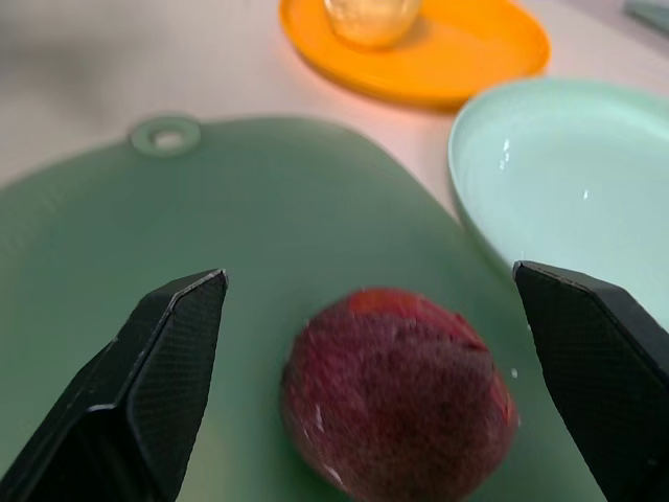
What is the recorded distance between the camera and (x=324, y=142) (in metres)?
0.23

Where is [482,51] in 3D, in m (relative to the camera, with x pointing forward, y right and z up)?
(0.313, 0.117, 0.152)

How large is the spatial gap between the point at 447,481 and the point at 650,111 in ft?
0.92

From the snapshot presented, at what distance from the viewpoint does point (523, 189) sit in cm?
22.1

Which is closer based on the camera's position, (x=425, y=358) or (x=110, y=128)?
(x=425, y=358)

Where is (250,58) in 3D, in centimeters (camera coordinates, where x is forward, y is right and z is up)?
(28.2, -5.4, 13.3)

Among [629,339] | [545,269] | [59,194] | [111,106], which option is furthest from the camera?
[111,106]

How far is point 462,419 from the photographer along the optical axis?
0.10 metres

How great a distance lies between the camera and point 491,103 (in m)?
0.26

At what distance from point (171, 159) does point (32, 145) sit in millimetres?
72

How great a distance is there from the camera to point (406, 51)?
0.31 meters

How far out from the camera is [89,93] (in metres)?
0.24

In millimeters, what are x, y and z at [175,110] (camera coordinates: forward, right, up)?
(238, -90, 82)

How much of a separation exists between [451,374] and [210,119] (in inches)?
7.76

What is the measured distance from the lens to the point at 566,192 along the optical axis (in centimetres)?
22.3

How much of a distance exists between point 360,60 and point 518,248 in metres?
0.18

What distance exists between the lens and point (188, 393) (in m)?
0.07

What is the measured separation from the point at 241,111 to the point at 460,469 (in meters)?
0.21

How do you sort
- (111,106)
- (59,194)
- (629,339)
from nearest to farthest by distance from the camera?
(629,339) → (59,194) → (111,106)

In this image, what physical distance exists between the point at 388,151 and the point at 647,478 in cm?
19.7

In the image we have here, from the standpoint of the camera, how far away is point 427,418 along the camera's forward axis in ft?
0.32

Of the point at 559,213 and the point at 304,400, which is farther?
the point at 559,213
